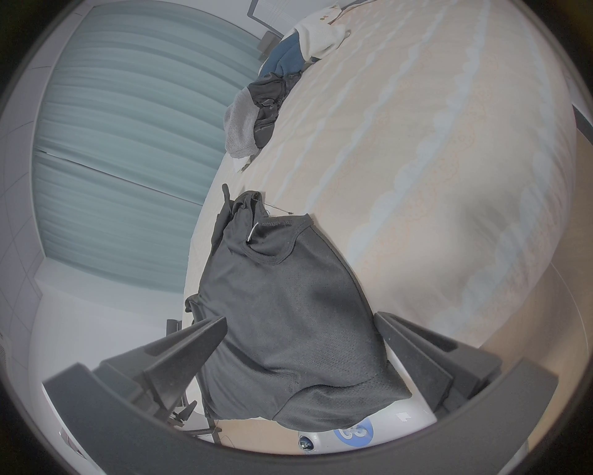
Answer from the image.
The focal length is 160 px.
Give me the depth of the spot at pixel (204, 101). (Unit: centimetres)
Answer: approx. 100.4 centimeters
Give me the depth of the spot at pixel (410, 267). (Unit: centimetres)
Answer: approx. 8.1 centimeters
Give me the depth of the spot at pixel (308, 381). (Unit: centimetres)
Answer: approx. 10.5 centimeters
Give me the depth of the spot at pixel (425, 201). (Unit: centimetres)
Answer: approx. 8.1 centimeters
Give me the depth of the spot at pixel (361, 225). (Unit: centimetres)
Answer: approx. 11.5 centimeters
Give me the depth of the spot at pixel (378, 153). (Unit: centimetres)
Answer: approx. 11.6 centimeters
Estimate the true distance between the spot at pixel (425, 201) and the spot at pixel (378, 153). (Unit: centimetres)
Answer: approx. 6.0 centimeters
